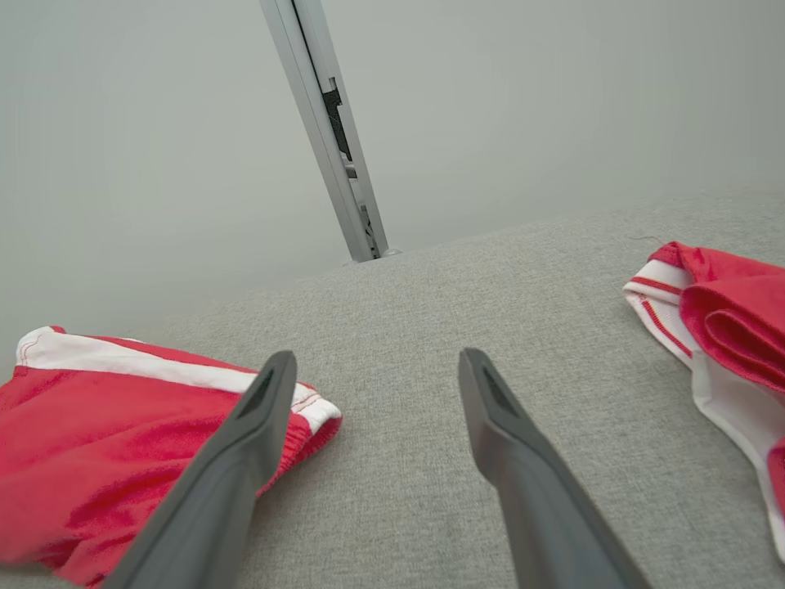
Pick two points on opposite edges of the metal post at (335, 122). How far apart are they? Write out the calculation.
Physical size ≈ 6.8 cm
Opposite edges: (308, 133), (352, 117)
Size in the image = √((352 - 308)² + (133 - 117)²) = 47 px
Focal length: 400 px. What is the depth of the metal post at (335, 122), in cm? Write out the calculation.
Depth = focal length × physical size / size in the image = 400 × 6.8 / 47 = 57.9 cm
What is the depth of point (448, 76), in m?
0.536
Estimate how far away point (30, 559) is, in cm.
16.9
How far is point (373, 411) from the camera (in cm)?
20.9
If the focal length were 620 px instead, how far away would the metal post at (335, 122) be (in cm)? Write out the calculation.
Depth = focal length × physical size / size in the image = 620 × 6.8 / 47 = 89.7 cm
